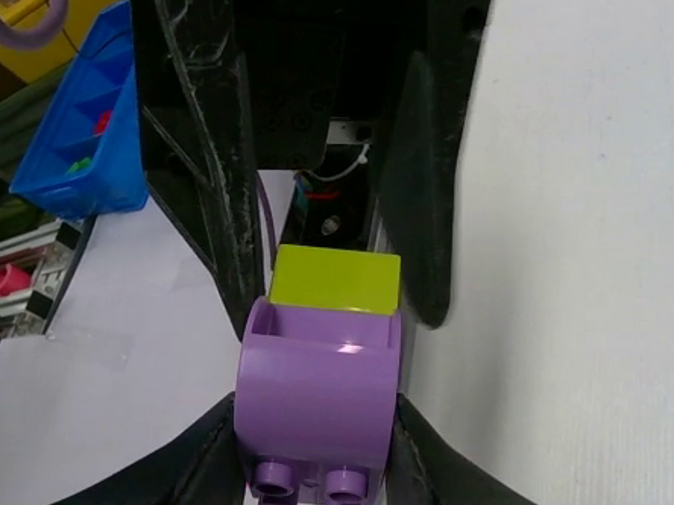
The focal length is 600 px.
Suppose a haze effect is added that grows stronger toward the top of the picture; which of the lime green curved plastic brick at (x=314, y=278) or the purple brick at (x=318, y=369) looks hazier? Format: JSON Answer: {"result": "the lime green curved plastic brick"}
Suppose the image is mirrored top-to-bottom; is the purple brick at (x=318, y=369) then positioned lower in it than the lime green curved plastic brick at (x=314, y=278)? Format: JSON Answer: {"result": "no"}
